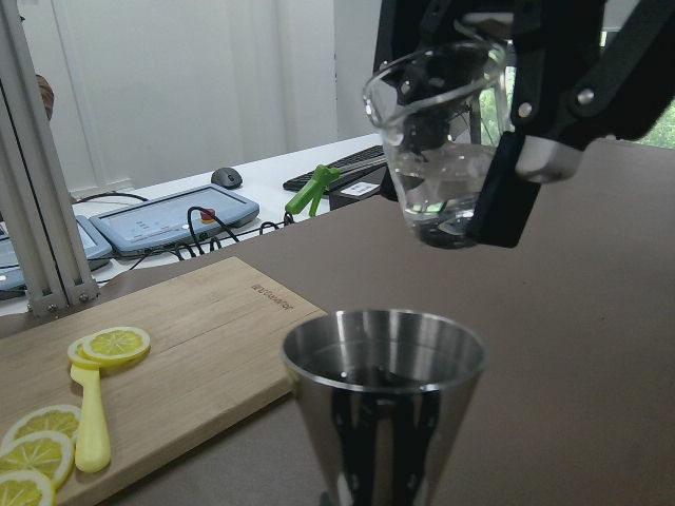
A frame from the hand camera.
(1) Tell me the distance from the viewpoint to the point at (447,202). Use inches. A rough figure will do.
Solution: Around 7 in.
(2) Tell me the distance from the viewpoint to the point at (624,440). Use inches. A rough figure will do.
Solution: Around 14 in.
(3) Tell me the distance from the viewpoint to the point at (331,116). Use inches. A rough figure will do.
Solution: Around 96 in.
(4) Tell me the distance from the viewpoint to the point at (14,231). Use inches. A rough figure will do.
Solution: Around 20 in.
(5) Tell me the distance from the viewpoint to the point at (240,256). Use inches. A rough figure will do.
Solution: Around 26 in.
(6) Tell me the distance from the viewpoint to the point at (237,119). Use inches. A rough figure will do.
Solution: Around 112 in.
